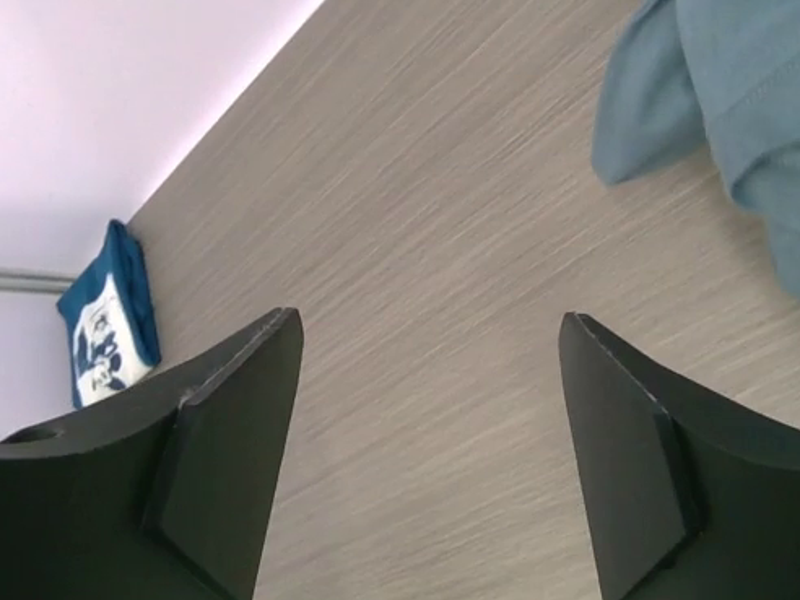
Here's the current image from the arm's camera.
(1) is the cloth at (x=791, y=47) right of your jaws? Reply YES or NO.
Solution: YES
(2) would the gripper's fingertips end up beyond the cloth at (x=791, y=47) after going 30 cm forward? Reply YES or NO.
Solution: YES
